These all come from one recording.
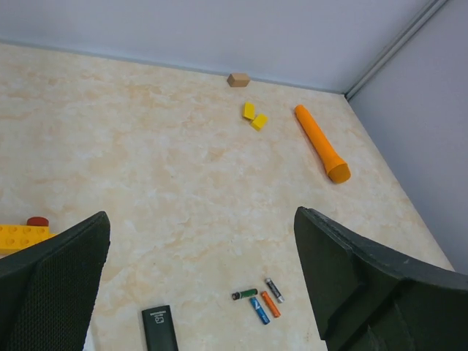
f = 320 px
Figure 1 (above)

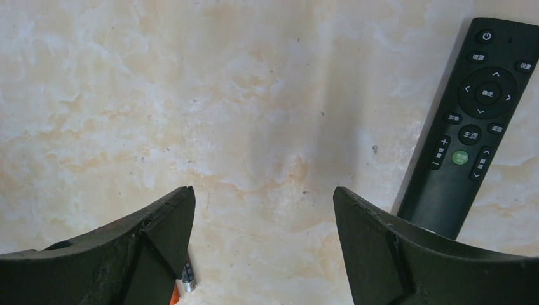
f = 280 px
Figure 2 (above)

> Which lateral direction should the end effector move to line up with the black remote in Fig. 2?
right
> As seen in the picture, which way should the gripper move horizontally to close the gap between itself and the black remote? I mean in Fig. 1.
left
